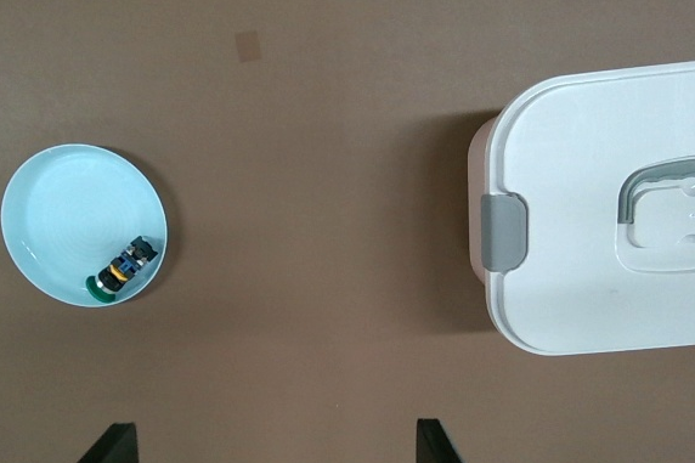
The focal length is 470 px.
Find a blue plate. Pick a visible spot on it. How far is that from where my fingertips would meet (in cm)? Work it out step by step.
Where the fingertips would meet: at (280, 428), depth: about 16.4 cm
Blue plate: at (78, 202), depth: about 53.5 cm
Forward = object depth - fingertip depth = 53.5 - 16.4 = 37.1 cm
Right of the fingertips: about -25.4 cm
Down from the fingertips: about -11.8 cm
Straight-line distance = sqrt(forward^2 + right^2 + down^2) = sqrt(37.1^2 + (-25.4)^2 + (-11.8)^2) = 46.5 cm
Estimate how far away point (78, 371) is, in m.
0.586
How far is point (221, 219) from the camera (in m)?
0.541
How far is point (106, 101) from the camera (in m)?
0.512
